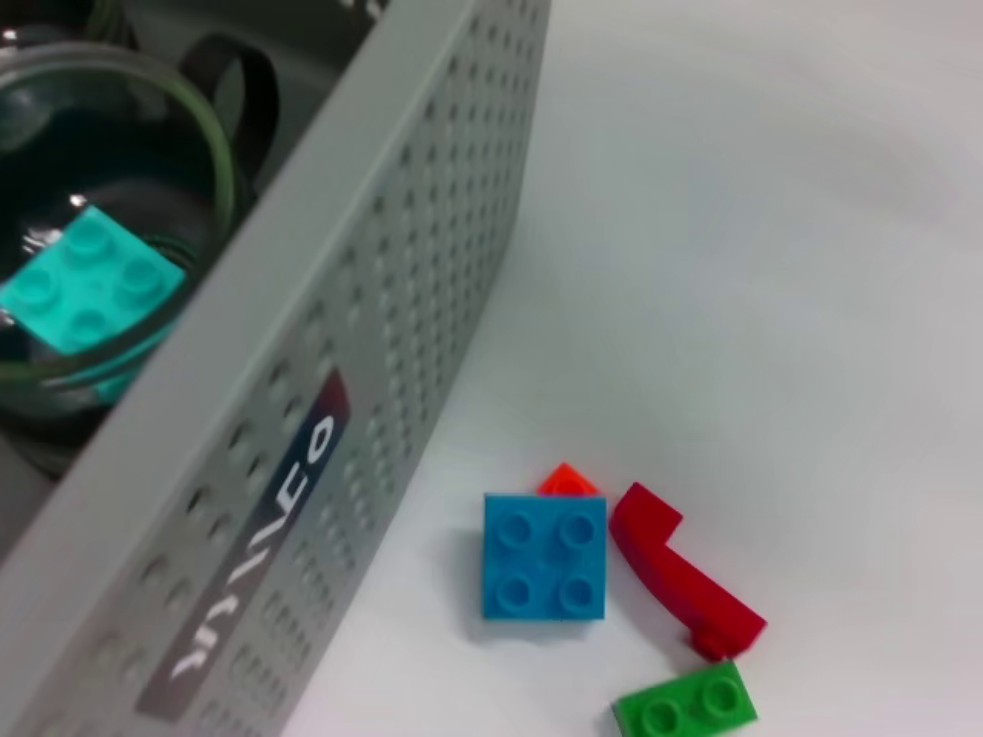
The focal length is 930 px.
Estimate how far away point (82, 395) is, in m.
0.175
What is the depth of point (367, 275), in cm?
14.4
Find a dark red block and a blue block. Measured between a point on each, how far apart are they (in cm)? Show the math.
Dark red block: at (725, 628), depth ≈ 23.0 cm
Blue block: at (544, 541), depth ≈ 23.3 cm
Offset in the image plane ≈ 4.8 cm
Depth offset = 23.3 - 23.0 = 0.3 cm
Distance = √(offset in the image plane² + depth offset²) = √(4.8² + 0.3²) = 4.8 cm
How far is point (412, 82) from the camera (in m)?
0.116
